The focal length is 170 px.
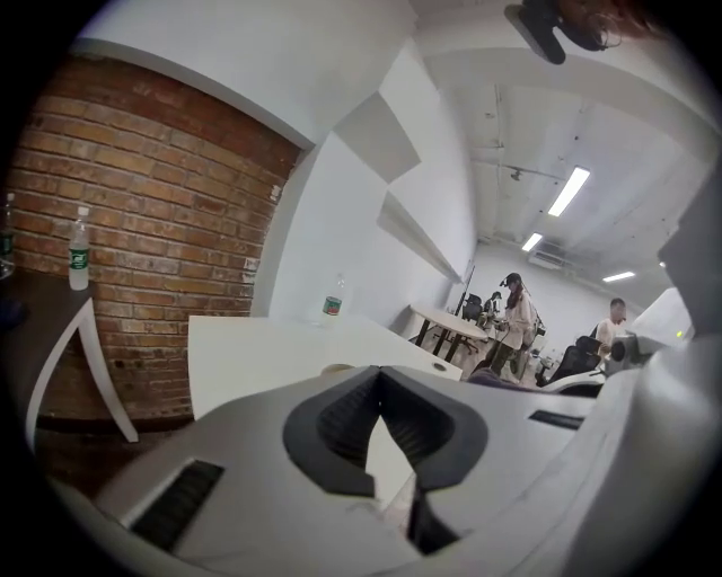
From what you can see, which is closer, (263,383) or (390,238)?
(263,383)

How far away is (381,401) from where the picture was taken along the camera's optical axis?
9.3 cm

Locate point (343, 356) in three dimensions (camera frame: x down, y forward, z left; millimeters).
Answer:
(222, 494, 79)

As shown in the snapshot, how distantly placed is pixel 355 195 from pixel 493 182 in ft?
10.485

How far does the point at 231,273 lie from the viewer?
0.552 metres

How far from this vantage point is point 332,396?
6.4 cm

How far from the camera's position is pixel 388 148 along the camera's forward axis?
0.597 m

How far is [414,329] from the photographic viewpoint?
2781 millimetres

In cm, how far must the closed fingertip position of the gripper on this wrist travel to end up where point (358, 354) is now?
46.4

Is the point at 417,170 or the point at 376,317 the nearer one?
the point at 417,170

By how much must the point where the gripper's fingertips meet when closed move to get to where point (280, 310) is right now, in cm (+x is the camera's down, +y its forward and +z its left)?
(4.2, 46.6, 33.4)

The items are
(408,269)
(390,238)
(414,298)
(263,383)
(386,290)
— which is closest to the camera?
(263,383)

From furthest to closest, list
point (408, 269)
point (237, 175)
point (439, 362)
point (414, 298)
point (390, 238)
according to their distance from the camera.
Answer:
point (414, 298) > point (408, 269) > point (390, 238) > point (439, 362) > point (237, 175)

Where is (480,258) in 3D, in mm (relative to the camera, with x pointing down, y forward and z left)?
(-783, 4551, -3323)

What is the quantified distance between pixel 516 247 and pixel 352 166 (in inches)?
220.02

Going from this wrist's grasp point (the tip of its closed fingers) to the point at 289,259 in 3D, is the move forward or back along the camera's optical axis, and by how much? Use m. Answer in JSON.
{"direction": "forward", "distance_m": 0.442}

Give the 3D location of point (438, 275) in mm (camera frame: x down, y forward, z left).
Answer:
(-158, 2826, -1197)

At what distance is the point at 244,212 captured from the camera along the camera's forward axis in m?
0.519

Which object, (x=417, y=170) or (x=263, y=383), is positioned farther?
(x=417, y=170)

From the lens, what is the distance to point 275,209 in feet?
1.991

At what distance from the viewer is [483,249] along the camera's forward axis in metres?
4.520

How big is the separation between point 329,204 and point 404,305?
1.688m

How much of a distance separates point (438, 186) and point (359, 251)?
120.2 cm

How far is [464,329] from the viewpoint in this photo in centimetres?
163.2

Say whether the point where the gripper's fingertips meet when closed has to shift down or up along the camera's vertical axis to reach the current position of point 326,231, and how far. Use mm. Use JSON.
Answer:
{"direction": "up", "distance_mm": 260}

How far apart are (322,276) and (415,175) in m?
0.985

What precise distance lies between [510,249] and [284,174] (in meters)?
5.755
